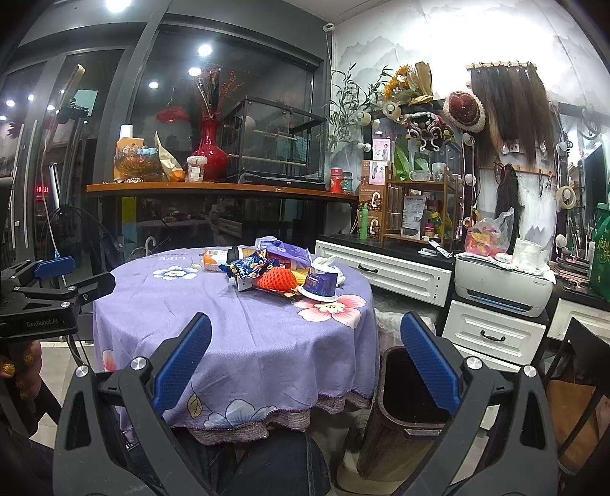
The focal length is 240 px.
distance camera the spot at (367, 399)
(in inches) 17.8 inches
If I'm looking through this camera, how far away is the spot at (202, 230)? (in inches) 79.9 inches
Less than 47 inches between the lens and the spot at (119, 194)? yes
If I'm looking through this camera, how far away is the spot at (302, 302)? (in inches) 18.9 inches
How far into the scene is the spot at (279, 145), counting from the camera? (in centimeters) 158.7 centimeters
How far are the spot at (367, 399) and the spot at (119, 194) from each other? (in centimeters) 119.0 centimeters
